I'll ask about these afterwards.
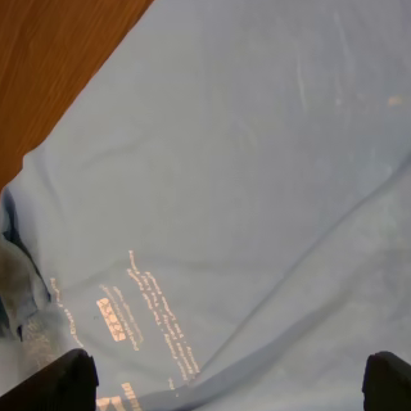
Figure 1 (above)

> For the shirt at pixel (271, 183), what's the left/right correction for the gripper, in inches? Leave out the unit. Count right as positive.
1.0
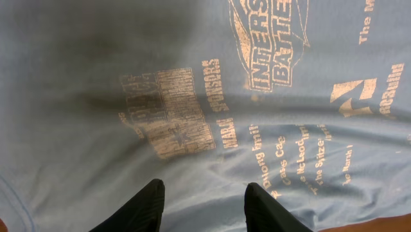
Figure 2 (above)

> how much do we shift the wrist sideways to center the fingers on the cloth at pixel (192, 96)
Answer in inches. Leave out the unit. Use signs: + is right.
-0.4
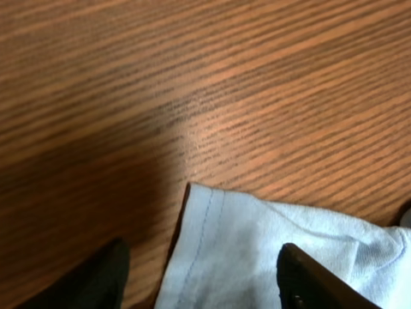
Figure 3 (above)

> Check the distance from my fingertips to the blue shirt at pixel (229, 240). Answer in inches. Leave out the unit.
1.1
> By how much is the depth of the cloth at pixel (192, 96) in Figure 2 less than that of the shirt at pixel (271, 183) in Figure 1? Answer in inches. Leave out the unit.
3.8
